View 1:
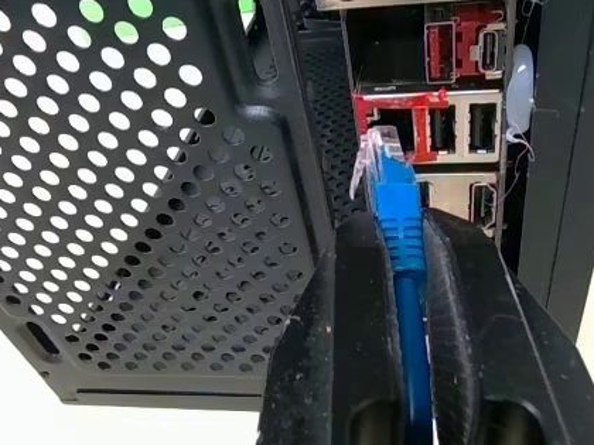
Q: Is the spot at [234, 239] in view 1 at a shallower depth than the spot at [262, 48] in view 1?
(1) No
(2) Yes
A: 1
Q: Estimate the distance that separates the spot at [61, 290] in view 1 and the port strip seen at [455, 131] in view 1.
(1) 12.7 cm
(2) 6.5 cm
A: 1
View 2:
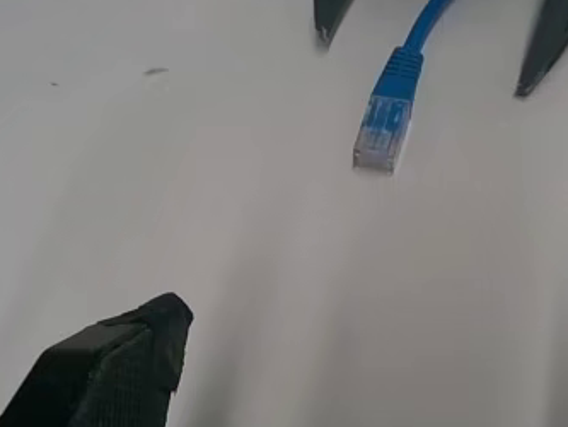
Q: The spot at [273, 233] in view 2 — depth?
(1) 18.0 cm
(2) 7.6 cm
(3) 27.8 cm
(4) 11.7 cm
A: 1
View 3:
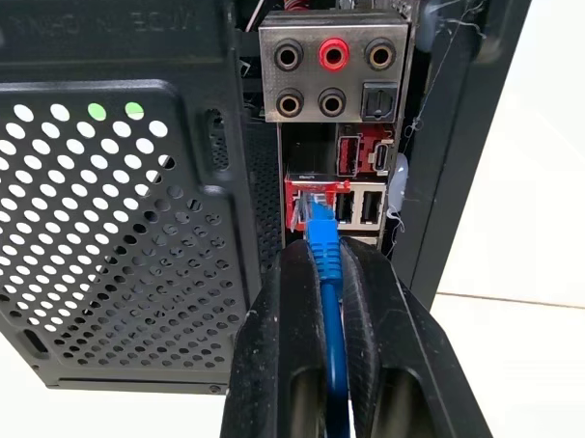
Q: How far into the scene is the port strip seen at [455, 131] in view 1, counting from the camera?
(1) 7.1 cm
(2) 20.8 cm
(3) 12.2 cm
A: 3
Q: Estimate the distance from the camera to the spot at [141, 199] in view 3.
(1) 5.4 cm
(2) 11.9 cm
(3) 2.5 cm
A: 2
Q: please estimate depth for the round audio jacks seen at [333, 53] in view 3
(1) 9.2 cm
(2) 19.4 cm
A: 1
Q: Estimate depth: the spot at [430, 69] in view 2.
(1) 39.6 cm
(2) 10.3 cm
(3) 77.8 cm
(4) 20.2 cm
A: 4
